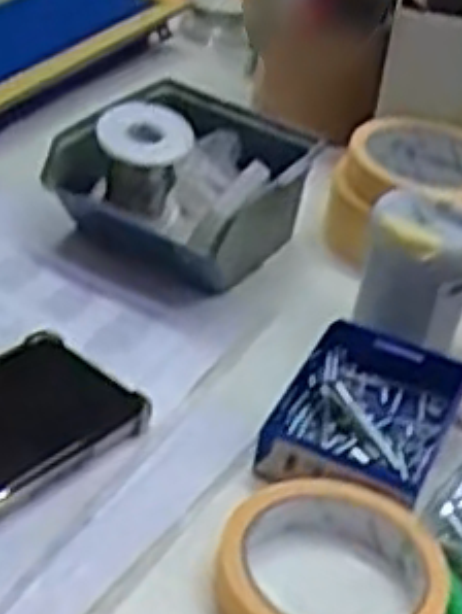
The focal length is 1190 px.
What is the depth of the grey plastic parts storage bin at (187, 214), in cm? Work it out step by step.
Edge pixels: (58, 133), (293, 233)
Actual span ≈ 15.2 cm
Span in pixels = √((293 - 58)² + (233 - 133)²) = 255 px
Depth = focal length · actual span / span in pixels = 1190 · 15.2 / 255 = 70.9 cm
